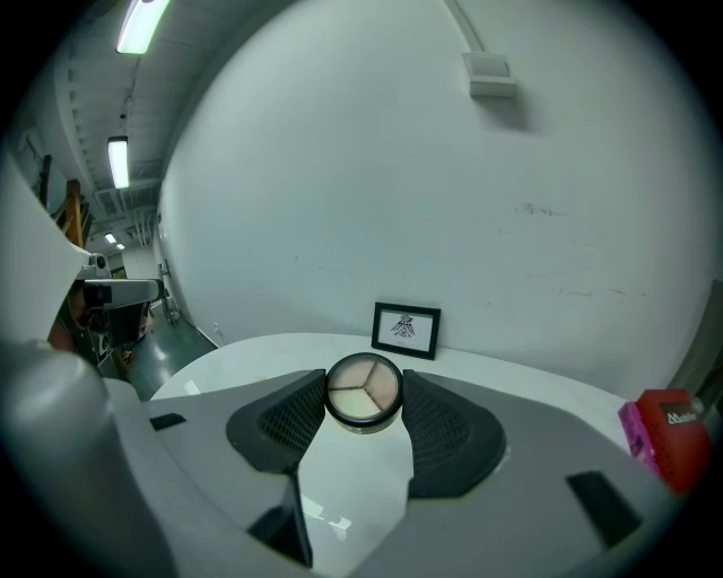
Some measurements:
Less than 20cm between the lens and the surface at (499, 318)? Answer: No.
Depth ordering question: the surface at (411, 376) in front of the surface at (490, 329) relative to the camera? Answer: Yes.
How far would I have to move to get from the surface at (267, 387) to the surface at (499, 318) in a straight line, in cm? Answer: 40.6cm.
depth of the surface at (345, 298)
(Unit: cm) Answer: 46.0cm.
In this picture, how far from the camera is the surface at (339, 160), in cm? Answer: 33.8cm.
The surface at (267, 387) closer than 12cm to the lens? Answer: Yes.
